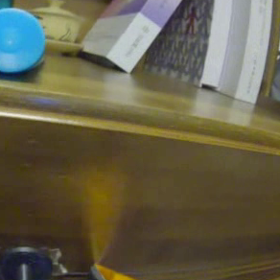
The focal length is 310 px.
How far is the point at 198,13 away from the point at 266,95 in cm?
13.2

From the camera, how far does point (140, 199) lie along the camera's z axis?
0.125 m

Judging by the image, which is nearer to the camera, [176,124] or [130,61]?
[176,124]

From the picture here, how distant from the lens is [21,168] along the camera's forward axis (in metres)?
0.100

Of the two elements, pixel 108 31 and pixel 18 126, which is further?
pixel 108 31

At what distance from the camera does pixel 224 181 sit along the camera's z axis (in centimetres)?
13.8

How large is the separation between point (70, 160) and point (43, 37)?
0.201 ft

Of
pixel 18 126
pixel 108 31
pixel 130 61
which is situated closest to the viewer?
pixel 18 126

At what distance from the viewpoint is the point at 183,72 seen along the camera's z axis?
0.378 m

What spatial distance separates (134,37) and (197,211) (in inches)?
8.15

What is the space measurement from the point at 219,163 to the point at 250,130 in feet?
0.086

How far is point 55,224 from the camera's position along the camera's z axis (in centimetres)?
11.6

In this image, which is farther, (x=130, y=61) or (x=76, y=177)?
(x=130, y=61)

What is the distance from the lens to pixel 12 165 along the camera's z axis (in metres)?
0.098

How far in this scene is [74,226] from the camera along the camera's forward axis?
4.71 inches

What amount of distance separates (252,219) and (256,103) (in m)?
0.221

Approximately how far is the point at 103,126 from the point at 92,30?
341 millimetres

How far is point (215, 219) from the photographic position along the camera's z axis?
0.489ft

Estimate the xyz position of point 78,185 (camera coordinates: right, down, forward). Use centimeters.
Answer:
(-2.2, 1.9, 11.1)

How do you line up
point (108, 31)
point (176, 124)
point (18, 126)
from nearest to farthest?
1. point (18, 126)
2. point (176, 124)
3. point (108, 31)

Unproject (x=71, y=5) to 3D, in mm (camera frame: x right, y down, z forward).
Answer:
(-81, -224, 403)

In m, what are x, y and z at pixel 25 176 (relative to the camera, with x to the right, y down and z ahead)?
(-0.040, 0.015, 0.102)

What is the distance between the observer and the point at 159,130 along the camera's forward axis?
11.7 centimetres
